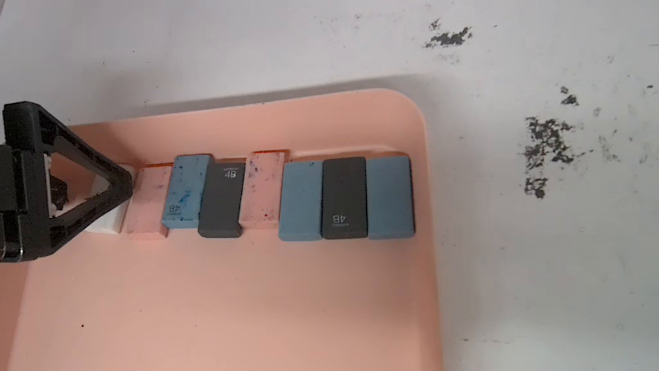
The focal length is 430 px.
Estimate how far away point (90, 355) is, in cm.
26.5
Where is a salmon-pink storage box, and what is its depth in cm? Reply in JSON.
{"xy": [186, 361], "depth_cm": 25.1}
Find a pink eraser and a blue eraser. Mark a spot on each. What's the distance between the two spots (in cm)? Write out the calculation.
Pink eraser: pixel (264, 167), depth ≈ 26.7 cm
Blue eraser: pixel (182, 208), depth ≈ 26.7 cm
Offset in the image plane ≈ 5.5 cm
Depth offset = 26.7 - 26.7 = 0.0 cm
Total distance = √(offset in the image plane² + depth offset²) = √(5.5² + 0.0²) = 5.5 cm
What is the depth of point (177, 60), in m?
0.322
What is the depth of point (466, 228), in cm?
24.2
